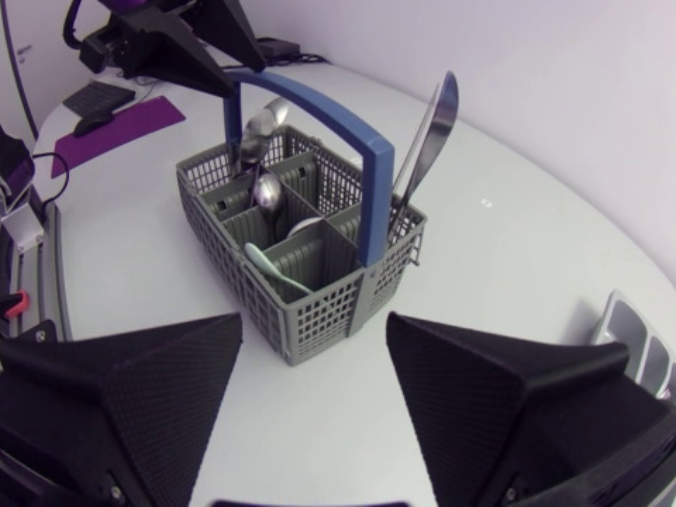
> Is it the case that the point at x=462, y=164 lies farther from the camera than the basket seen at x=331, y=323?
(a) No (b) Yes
b
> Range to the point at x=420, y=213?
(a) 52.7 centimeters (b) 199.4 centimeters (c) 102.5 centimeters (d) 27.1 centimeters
d
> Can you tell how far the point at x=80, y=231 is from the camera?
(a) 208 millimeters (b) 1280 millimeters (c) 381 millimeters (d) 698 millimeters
c
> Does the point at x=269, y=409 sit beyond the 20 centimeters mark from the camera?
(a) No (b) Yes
b
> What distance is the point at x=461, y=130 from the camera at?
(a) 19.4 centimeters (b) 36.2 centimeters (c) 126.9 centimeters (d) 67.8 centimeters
d
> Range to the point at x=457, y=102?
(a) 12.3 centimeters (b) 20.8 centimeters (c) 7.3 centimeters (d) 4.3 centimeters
b
